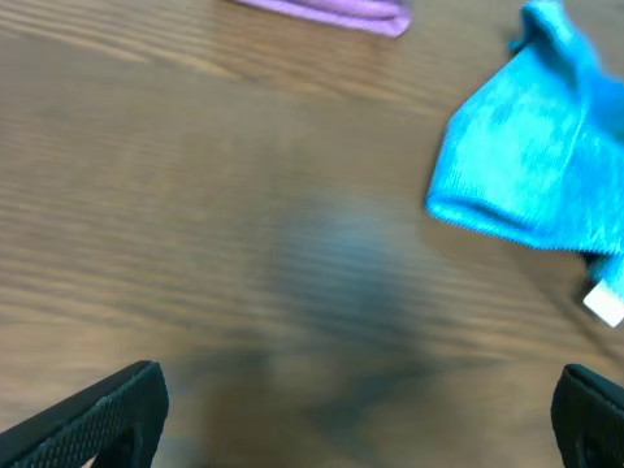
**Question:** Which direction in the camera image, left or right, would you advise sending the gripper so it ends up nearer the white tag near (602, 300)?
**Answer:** right

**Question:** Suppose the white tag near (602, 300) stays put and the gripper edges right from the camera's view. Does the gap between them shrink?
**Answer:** yes

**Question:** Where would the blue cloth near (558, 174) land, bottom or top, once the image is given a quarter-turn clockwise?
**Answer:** bottom

